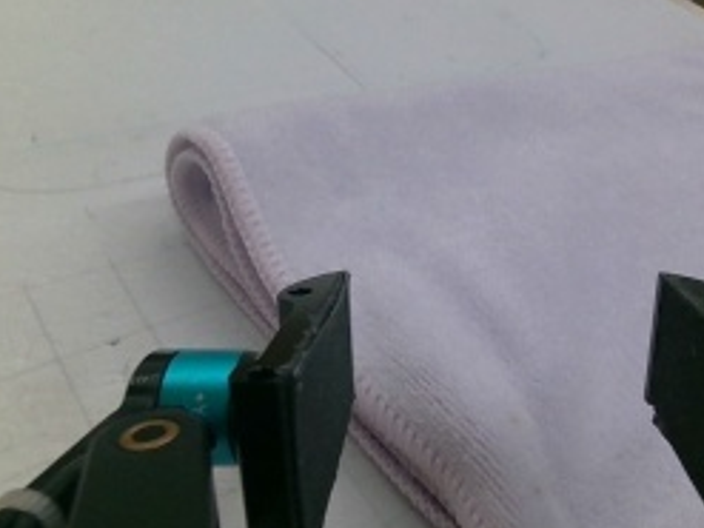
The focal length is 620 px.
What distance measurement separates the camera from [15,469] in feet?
0.418

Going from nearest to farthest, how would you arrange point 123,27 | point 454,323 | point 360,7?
point 454,323, point 123,27, point 360,7

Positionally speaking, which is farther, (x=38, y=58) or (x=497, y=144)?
(x=38, y=58)

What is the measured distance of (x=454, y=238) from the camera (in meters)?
0.175

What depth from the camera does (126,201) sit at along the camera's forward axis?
18.9 centimetres

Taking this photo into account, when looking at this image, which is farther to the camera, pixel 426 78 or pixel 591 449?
pixel 426 78

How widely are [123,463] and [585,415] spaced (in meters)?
0.115

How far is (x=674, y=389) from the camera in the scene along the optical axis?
3.42 inches

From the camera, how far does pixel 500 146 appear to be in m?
0.211

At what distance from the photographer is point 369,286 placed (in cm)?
14.9

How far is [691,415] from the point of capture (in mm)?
81

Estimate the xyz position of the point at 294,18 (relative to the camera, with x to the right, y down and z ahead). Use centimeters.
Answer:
(-2.5, -11.4, 30.0)

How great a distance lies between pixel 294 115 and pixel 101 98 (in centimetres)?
8.1

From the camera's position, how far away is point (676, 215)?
0.211 m

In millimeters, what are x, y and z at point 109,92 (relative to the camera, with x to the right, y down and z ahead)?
(-82, -58, 228)

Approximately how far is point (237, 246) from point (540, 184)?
10.7cm

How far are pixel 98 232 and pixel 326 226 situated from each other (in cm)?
6.2

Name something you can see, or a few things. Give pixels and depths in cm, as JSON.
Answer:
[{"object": "towel", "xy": [551, 264], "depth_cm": 17.9}]
